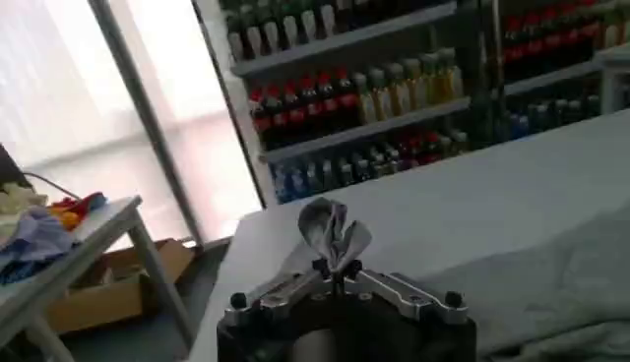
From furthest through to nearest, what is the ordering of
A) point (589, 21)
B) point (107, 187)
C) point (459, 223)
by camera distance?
point (107, 187) → point (589, 21) → point (459, 223)

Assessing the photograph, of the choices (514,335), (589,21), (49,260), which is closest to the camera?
(514,335)

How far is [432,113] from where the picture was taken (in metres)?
1.310

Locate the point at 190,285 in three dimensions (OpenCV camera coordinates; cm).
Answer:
(-76.3, 61.1, 196.5)

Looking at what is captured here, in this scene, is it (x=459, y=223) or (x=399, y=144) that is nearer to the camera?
(x=459, y=223)

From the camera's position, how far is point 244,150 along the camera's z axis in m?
1.231

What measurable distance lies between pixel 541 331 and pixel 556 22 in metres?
1.470

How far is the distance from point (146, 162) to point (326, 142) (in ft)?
4.287

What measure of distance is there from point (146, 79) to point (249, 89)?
2.338 feet

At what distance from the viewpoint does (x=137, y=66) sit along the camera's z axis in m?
1.823

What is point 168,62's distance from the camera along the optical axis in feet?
5.978

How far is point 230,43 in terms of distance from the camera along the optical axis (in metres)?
1.233

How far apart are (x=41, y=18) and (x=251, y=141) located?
1.444 metres

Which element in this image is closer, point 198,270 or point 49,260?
point 49,260

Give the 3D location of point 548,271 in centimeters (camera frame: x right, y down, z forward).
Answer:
(21.1, 7.9, 29.2)

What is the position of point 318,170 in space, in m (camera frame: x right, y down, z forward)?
(0.011, -0.064, 1.439)

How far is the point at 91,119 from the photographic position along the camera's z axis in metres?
1.926

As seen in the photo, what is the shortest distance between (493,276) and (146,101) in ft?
6.604

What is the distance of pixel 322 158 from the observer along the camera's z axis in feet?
4.997

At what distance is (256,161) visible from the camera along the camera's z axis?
1.456 m

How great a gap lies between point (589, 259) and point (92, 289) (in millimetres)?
2097

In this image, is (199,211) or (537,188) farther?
(199,211)

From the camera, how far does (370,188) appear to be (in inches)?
22.42
